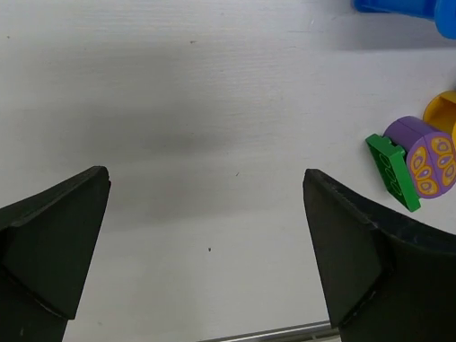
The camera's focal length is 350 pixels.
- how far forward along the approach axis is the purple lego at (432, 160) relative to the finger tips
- 7.2 cm.
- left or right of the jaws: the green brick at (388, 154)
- Right.
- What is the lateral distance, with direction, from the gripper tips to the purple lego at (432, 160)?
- Right by 16.6 cm.
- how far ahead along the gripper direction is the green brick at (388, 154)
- 7.3 cm.
